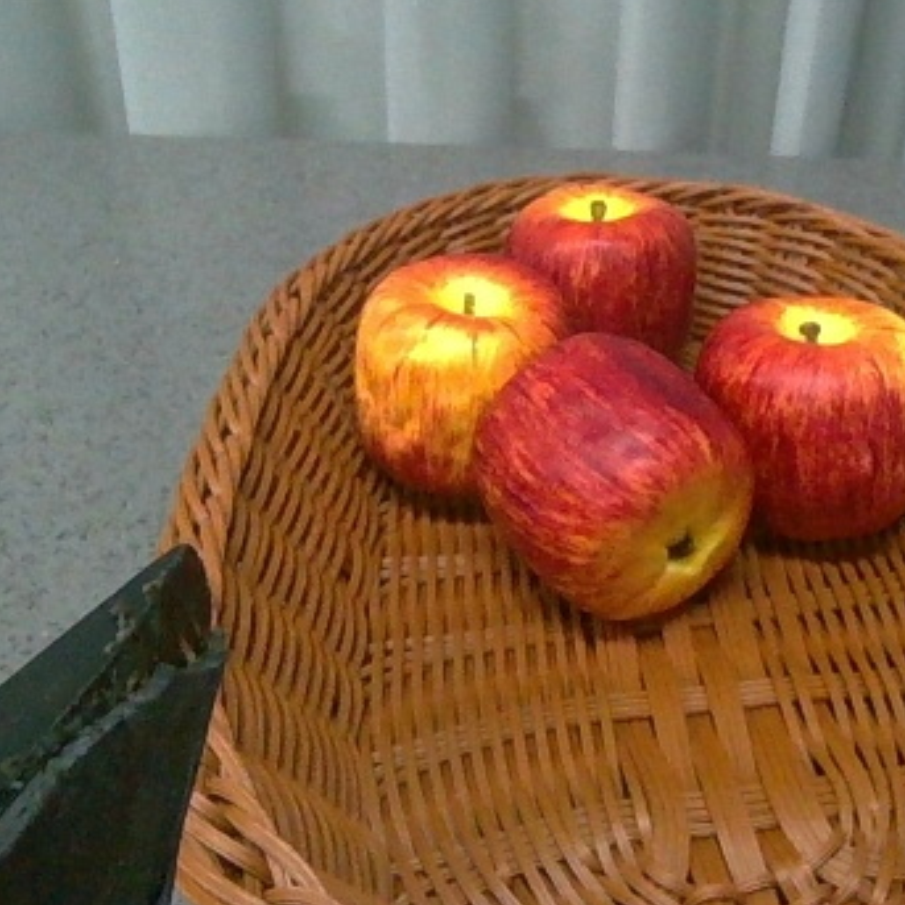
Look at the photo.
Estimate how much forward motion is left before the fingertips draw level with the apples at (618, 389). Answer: 149 mm.
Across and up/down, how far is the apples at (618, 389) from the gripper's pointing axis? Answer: Right by 12 mm / down by 76 mm.
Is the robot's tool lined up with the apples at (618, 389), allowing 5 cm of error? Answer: No.
